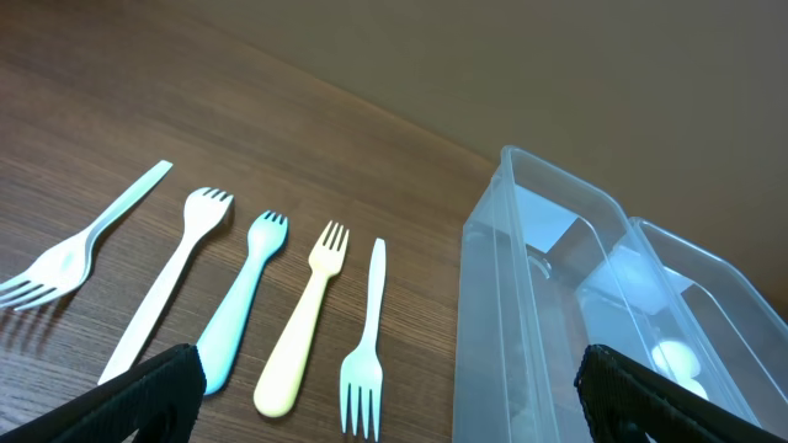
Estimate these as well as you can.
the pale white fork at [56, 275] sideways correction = 18.3 centimetres to the left
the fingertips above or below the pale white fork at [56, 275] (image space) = below
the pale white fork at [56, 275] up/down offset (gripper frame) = 4.8 centimetres down
